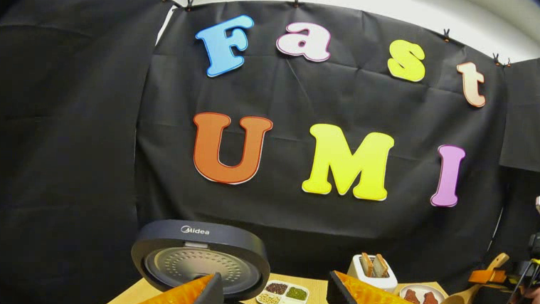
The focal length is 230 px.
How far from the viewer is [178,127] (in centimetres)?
86.5

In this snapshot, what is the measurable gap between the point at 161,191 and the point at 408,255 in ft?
3.54

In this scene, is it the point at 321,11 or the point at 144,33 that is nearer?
the point at 144,33

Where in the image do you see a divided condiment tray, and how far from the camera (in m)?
[282, 296], 0.556 m

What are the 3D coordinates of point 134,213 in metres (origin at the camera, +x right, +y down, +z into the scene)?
(-0.591, 0.282, 0.823)

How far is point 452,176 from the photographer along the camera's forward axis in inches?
28.36

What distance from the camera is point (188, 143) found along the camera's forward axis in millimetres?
864

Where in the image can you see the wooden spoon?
[457, 301]

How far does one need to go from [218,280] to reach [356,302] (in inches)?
3.51

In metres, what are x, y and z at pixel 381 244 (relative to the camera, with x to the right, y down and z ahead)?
(0.451, 0.414, 0.764)

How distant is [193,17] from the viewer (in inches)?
35.25

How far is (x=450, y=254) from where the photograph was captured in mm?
645

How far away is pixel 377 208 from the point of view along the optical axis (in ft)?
2.61

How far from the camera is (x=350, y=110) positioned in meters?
0.84

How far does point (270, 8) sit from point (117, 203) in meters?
1.18

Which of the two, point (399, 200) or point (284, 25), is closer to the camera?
point (399, 200)

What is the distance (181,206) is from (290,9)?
3.625 feet

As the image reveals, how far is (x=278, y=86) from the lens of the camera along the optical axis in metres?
0.86
